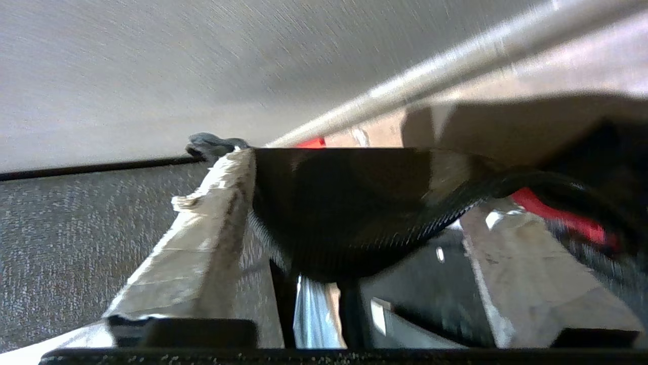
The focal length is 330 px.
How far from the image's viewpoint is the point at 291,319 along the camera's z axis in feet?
2.57

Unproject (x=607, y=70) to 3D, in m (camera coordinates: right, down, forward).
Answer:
(0.229, -0.092, 0.259)

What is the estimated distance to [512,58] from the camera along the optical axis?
0.30 m

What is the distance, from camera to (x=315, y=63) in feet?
0.92

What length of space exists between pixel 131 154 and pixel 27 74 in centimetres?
36.0

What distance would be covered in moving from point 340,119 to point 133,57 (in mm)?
337

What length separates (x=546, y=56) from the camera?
0.29m

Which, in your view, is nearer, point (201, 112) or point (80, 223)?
point (201, 112)

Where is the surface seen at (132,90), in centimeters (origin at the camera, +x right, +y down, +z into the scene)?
(-16.1, -7.9, 27.2)

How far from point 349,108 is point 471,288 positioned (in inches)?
12.02

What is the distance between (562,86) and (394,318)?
0.834ft

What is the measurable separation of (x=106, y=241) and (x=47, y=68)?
46.9 cm

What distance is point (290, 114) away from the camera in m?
0.46

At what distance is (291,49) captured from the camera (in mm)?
247

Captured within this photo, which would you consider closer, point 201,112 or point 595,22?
point 595,22

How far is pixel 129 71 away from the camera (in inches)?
9.32

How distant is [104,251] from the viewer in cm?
58.3

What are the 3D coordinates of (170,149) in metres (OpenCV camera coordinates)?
(-0.268, -0.060, 0.565)

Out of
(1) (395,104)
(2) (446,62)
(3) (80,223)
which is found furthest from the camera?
(3) (80,223)

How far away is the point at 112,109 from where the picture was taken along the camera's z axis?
0.31 metres

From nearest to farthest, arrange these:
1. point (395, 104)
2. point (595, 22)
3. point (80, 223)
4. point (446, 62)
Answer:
point (595, 22) < point (446, 62) < point (395, 104) < point (80, 223)

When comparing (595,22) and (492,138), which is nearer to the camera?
(595,22)

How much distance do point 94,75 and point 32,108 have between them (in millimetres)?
98
